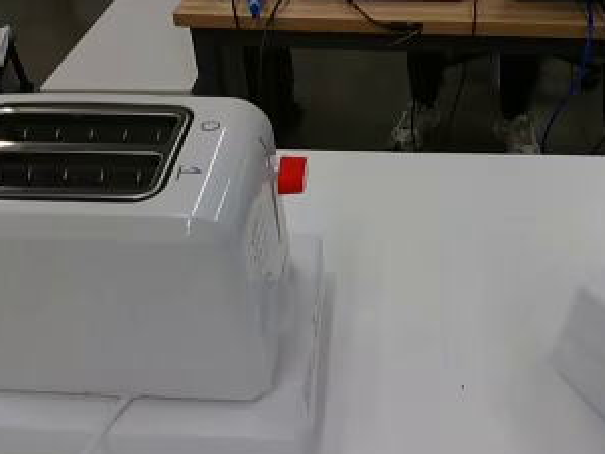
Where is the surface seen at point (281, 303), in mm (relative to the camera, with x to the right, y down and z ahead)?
(-17, 62, 494)

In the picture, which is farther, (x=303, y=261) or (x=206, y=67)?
(x=206, y=67)

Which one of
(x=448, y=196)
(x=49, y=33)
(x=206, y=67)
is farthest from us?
(x=49, y=33)

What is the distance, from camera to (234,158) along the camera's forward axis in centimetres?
40.6

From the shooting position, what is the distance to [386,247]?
656 millimetres

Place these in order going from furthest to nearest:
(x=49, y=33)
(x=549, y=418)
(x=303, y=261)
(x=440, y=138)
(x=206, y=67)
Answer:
1. (x=49, y=33)
2. (x=440, y=138)
3. (x=206, y=67)
4. (x=303, y=261)
5. (x=549, y=418)

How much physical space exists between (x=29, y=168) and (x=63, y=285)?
81mm

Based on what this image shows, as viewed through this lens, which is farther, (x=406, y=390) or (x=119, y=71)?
(x=119, y=71)

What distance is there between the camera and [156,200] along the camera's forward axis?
0.373 meters

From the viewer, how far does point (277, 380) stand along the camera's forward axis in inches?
18.97

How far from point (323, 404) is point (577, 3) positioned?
3.025 feet

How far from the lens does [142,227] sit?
36.6cm

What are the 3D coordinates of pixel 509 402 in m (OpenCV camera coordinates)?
(0.173, 0.147, 0.514)

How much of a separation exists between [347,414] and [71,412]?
0.715 ft

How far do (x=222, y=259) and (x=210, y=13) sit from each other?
3.035 ft

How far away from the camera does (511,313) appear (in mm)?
582

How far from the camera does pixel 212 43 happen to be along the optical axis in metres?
1.266

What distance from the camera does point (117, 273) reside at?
386 millimetres

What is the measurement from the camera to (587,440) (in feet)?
1.591

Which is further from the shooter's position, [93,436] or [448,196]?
[448,196]

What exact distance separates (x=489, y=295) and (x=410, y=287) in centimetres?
7.6

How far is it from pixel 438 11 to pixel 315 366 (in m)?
0.802

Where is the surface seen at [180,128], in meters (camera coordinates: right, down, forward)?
(-0.084, -0.069, 0.426)
